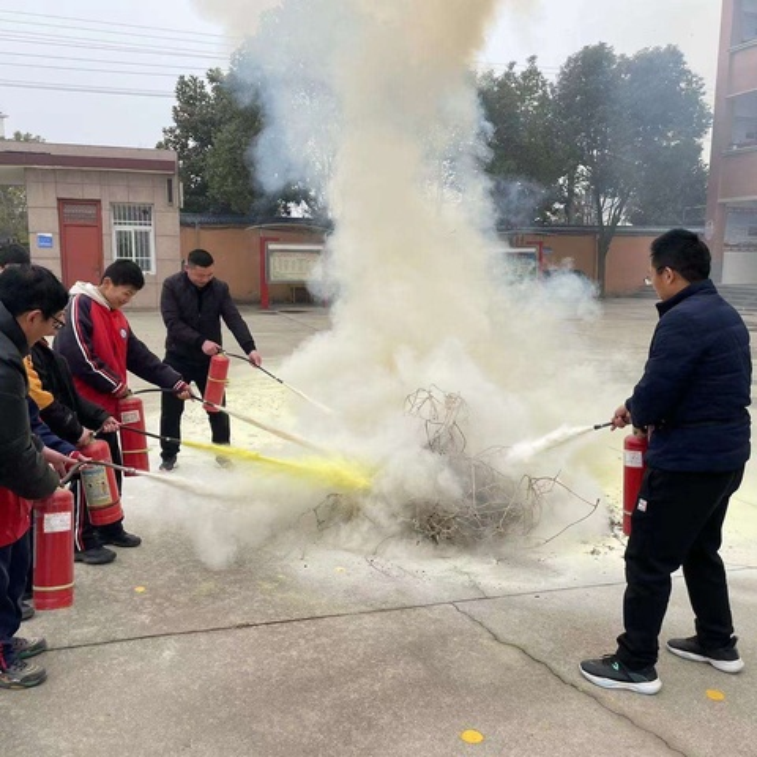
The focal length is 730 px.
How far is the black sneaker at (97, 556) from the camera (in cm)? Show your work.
Edges: (74, 560), (116, 553)
True size parallel to the image plane ≈ 21.6 cm
Size in pixels = √((116 − 74)² + (560 − 553)²) = 43 px
Depth = focal length × true size / size in pixels = 730 × 21.6 / 43 = 366.7 cm
